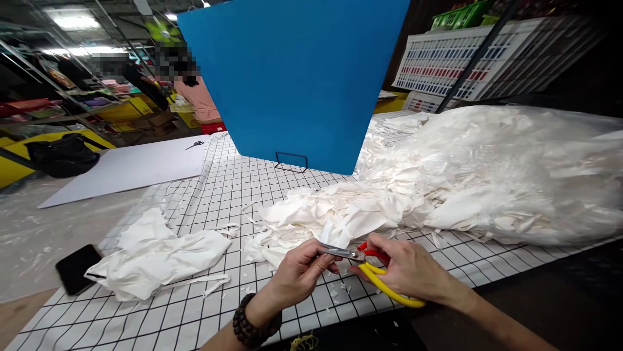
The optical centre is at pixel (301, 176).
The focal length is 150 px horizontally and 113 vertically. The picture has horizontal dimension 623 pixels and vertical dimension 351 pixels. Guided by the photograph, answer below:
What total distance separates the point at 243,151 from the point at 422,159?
77.3 centimetres

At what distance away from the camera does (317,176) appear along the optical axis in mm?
652

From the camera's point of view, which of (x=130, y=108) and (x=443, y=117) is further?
(x=130, y=108)

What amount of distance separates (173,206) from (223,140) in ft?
1.962

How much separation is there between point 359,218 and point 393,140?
0.754 metres

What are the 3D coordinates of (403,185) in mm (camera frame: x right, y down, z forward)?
(367, 44, 550)

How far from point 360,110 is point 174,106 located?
2504mm

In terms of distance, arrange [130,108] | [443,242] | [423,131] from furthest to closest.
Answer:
1. [130,108]
2. [423,131]
3. [443,242]

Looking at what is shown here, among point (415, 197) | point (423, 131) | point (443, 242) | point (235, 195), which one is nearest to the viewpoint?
point (443, 242)

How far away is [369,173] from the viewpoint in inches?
21.50

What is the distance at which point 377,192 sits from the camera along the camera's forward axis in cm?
48.2

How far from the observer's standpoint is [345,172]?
2.068 feet

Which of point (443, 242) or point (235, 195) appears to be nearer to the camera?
point (443, 242)

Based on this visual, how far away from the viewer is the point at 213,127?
193.2cm

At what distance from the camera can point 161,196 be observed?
60.5cm

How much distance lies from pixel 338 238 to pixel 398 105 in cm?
192.5

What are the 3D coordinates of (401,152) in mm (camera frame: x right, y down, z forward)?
(399, -125, 608)

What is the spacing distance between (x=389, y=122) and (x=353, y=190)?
809 mm

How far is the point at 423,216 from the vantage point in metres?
0.438

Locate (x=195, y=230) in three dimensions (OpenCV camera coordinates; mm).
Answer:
(-334, 224, 479)

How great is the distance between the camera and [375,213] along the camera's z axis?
41.4cm

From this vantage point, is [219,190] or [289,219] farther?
[219,190]

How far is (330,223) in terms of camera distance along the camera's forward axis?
353 mm
